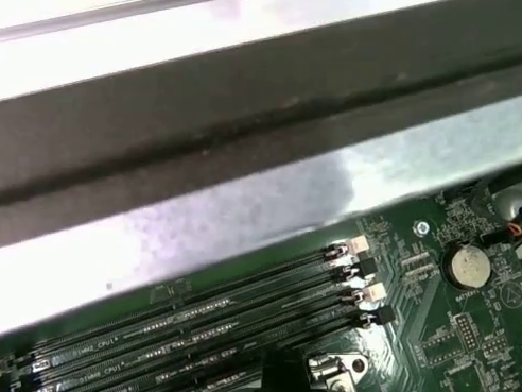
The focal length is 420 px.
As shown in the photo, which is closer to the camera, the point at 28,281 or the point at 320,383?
the point at 28,281

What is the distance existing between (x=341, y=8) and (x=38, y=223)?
0.784 ft

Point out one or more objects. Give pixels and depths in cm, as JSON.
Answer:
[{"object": "case wall", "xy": [238, 134], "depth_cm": 3.8}]

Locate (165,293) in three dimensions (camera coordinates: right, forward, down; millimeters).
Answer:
(-40, 176, 41)

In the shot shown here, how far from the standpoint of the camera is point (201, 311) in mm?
176

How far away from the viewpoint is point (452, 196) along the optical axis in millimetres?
209

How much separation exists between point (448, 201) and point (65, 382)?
18.9 cm

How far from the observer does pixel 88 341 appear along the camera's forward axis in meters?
0.17

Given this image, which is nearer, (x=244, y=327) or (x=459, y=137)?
(x=459, y=137)

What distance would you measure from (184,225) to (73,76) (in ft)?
0.66

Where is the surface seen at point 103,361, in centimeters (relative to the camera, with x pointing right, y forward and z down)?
(-6.3, 16.7, 6.7)

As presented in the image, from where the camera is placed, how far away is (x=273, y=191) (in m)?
0.04

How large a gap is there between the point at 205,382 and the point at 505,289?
5.85 inches

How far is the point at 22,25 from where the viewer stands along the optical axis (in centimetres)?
21.1

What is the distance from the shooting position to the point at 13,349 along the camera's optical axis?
0.16m

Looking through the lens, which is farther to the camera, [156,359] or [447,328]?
[447,328]

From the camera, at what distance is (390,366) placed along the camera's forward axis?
7.30 inches

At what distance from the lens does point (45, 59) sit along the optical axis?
20.8 cm
